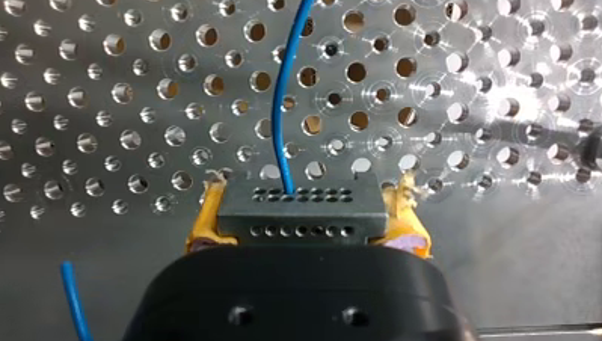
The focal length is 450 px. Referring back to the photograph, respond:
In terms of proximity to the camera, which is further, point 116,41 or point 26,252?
point 26,252

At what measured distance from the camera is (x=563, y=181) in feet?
0.62

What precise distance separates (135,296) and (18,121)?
95 millimetres

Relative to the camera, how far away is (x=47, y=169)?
8.12 inches

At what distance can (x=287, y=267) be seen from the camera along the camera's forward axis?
8.3 centimetres

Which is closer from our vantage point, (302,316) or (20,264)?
(302,316)

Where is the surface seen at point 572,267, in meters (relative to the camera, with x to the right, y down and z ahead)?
(0.117, 0.042, 0.196)

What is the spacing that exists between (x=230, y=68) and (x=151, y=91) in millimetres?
36

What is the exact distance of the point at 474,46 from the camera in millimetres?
181

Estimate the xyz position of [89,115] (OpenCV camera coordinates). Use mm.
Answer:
(-93, -24, 199)

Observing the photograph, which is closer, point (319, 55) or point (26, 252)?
point (319, 55)

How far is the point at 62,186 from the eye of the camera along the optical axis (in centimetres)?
20.8

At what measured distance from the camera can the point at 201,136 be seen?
0.645 feet

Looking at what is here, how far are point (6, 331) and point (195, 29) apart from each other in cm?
17.8

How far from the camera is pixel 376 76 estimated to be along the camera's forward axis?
7.32 inches

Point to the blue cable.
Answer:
[281,83]

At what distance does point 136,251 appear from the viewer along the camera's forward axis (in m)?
0.21

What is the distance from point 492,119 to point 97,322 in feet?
0.67

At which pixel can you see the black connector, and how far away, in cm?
(297, 208), 11.4 cm
